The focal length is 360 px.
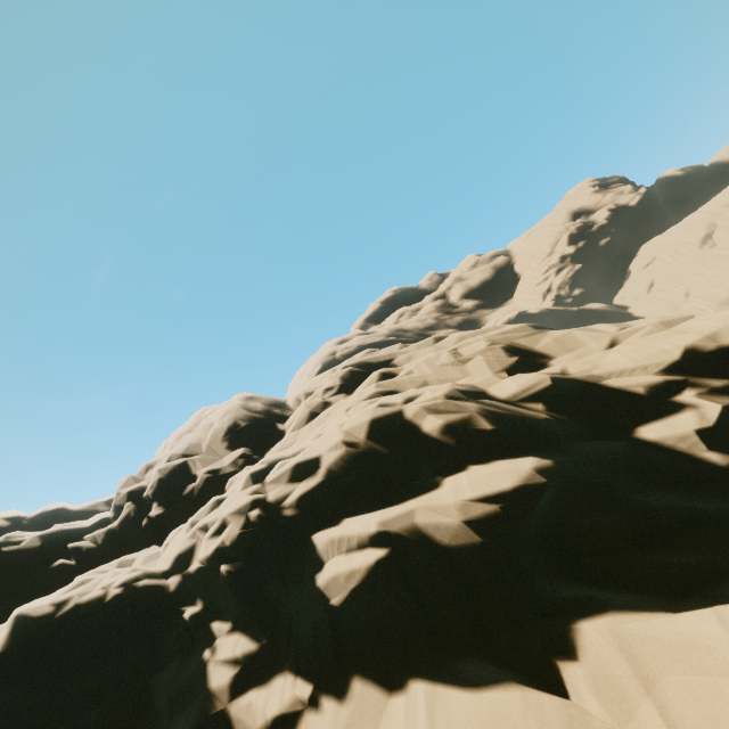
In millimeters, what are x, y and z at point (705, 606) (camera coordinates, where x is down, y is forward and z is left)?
(3434, 5172, -4841)

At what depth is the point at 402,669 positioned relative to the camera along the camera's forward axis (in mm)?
6848

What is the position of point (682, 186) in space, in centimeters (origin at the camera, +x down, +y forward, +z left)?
(-3570, 7300, -6376)

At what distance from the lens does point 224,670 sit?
8.54m

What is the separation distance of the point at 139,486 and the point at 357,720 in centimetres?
1660

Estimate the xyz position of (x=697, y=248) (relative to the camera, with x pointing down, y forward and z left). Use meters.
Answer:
(-15.14, 47.72, -43.62)

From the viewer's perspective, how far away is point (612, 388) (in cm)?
973

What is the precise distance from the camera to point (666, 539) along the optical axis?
6.45 metres

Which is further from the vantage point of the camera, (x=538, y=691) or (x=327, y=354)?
(x=327, y=354)

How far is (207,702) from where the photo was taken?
8078 millimetres

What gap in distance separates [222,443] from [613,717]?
18374 mm

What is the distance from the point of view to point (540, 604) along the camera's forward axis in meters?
6.23

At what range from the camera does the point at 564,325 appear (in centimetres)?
5756

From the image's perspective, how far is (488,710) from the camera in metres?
5.43

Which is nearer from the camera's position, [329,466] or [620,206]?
[329,466]

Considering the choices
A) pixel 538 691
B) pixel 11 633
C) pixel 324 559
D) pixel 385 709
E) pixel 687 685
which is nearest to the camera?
pixel 687 685

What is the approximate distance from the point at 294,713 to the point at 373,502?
425 centimetres

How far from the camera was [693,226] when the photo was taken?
49.2 metres

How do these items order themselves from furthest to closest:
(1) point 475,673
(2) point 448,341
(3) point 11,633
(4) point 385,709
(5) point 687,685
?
(2) point 448,341, (3) point 11,633, (4) point 385,709, (1) point 475,673, (5) point 687,685

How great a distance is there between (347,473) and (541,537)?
4783mm

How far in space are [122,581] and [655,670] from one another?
42.2ft

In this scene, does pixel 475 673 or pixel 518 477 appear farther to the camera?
pixel 518 477

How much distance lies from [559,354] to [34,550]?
23520 millimetres
